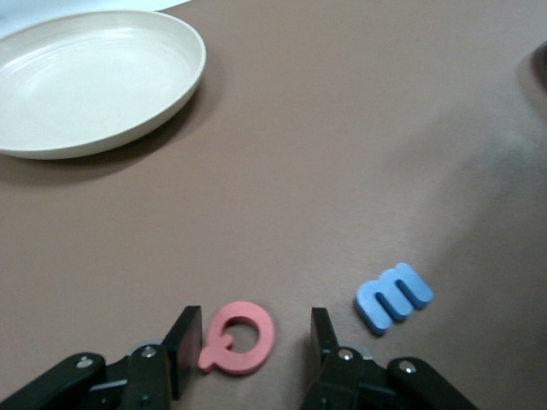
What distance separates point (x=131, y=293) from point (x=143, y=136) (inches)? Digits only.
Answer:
5
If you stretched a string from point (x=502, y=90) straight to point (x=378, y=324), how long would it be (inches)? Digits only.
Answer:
10
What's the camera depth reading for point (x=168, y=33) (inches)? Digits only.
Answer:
12
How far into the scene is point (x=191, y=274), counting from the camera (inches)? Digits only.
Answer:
7
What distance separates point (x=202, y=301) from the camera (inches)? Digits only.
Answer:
7
